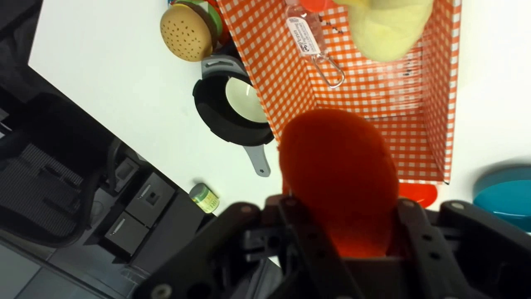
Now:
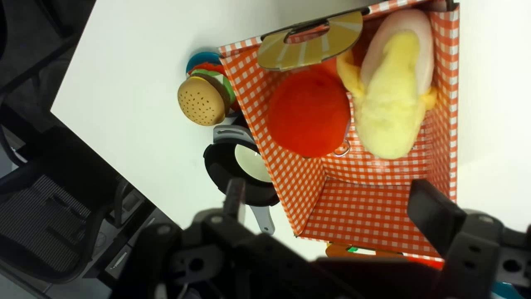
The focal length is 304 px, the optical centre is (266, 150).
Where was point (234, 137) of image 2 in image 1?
[223, 69]
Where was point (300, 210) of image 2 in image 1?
hidden
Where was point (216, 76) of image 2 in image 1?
[201, 3]
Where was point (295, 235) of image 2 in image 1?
hidden
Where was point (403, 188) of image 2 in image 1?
[398, 119]
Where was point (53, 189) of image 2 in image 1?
[43, 158]
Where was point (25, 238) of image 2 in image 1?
[21, 207]
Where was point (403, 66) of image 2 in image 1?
out of view
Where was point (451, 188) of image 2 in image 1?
[450, 100]
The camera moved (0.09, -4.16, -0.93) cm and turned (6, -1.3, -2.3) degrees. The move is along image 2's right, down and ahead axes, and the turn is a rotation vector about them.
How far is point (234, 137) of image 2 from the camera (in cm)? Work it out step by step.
Same point in image 1: (223, 69)
Lens distortion: small
Without the rotation = (223, 69) rotated by (-6, 1.3, 2.3) degrees = (233, 101)
Parallax in y = 101 - 137 = -36 px
Pixels from centre = 101 - 150 = -49 px
Depth = (focal length * move down - pixels from centre * move ahead) / parallax = (304 * (-4.16) - (-49) * (-0.93)) / (-36) = (-1264.64 - 45.57) / (-36) = -1310.21 / (-36) = 36.4 cm
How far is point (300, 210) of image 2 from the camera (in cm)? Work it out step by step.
Same point in image 1: hidden, so can't triangulate
Depth by eye ~ 39.8 cm
